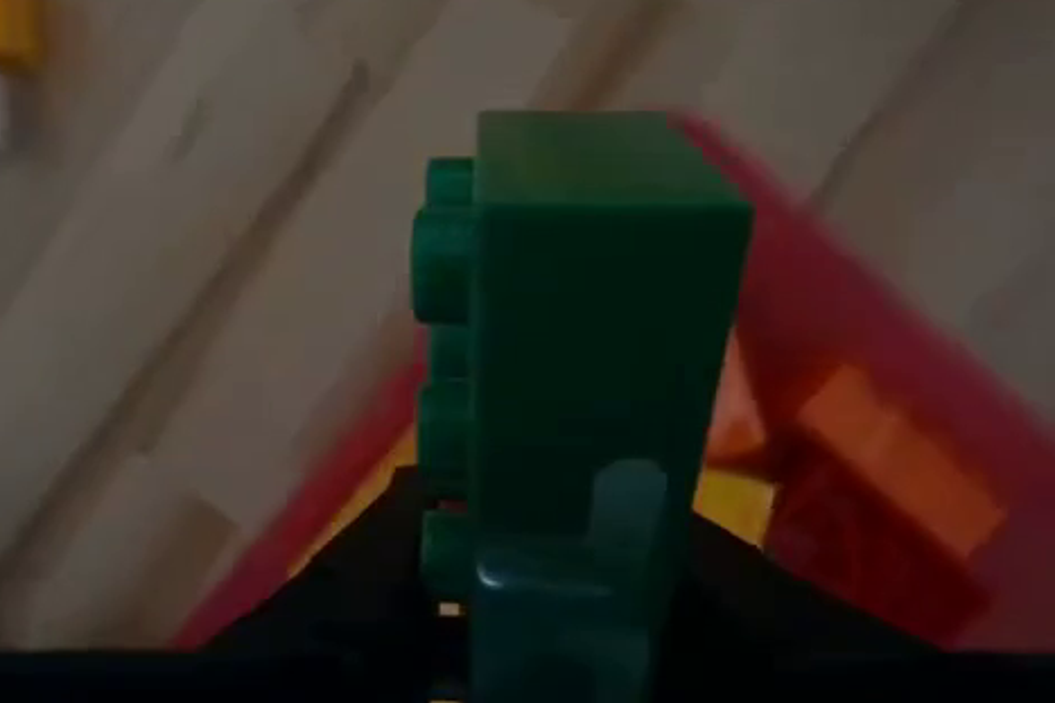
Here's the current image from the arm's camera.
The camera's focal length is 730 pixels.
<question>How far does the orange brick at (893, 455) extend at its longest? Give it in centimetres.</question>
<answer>Based on the photo, the length of the orange brick at (893, 455) is estimated at 6.2 cm.</answer>
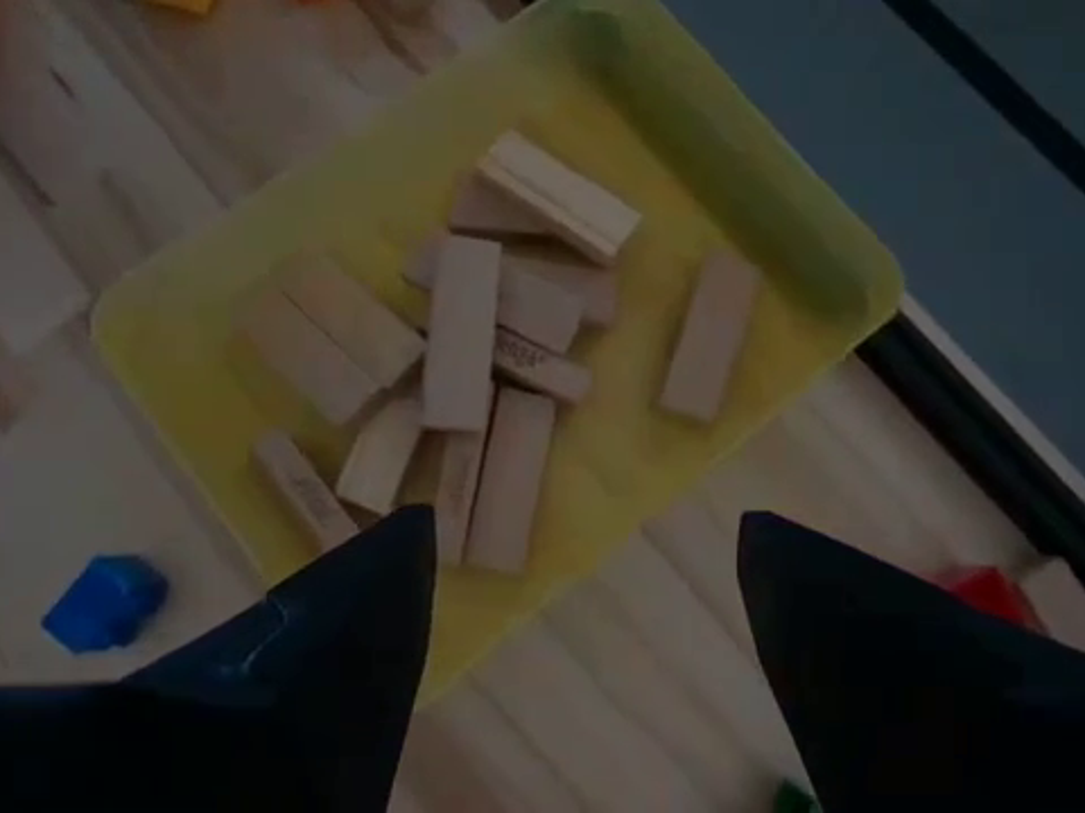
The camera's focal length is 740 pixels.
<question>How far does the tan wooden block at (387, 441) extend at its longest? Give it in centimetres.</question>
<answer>Based on the photo, the length of the tan wooden block at (387, 441) is estimated at 4.9 cm.</answer>
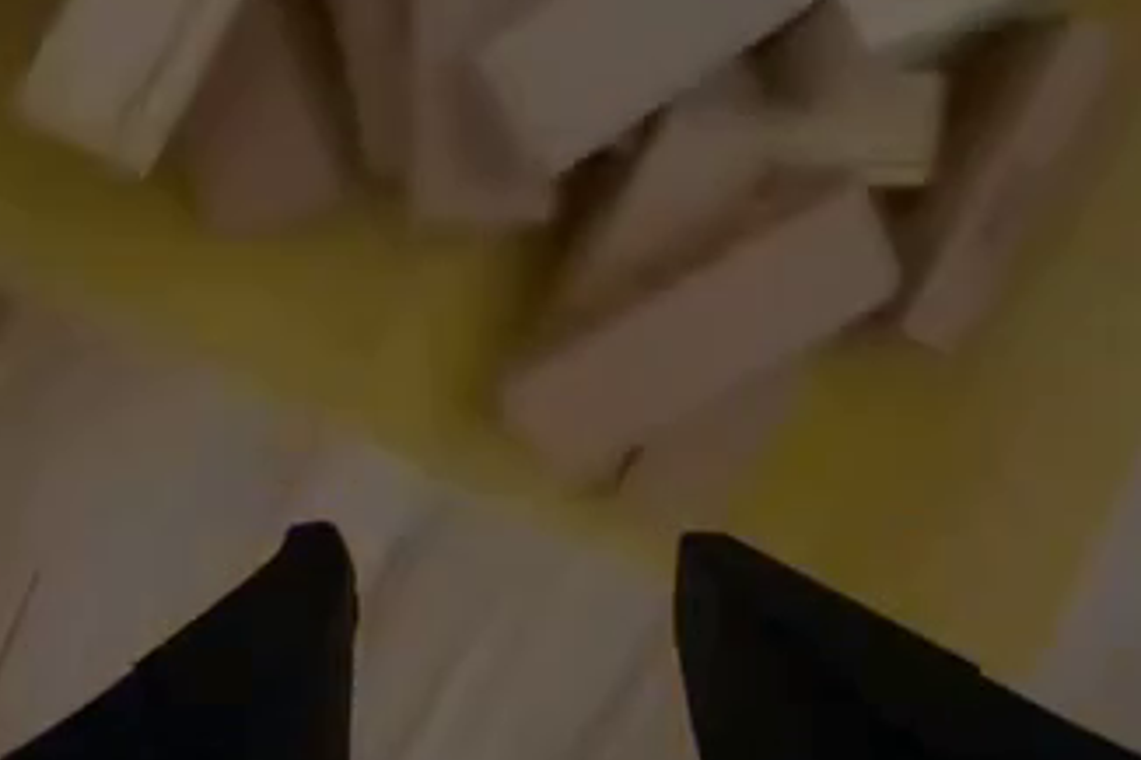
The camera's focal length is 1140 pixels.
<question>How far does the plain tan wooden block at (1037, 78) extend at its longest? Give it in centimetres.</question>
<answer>Based on the photo, the length of the plain tan wooden block at (1037, 78) is estimated at 7.2 cm.</answer>
